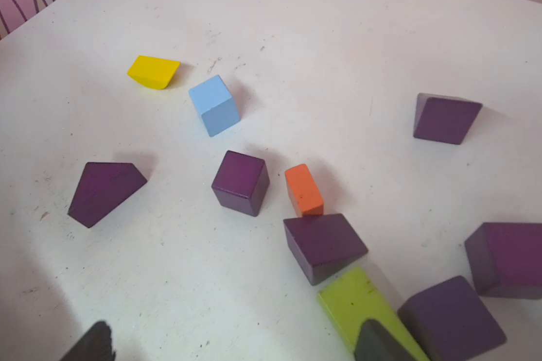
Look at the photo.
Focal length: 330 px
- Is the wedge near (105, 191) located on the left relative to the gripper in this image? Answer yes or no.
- Yes
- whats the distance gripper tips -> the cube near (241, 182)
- About 13.1 centimetres
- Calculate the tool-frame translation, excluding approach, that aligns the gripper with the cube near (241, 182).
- Right: 0.4 centimetres, down: 2.7 centimetres
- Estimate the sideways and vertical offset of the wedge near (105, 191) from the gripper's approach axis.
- Left: 10.1 centimetres, down: 5.0 centimetres
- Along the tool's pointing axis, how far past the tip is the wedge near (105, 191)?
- About 15.2 centimetres
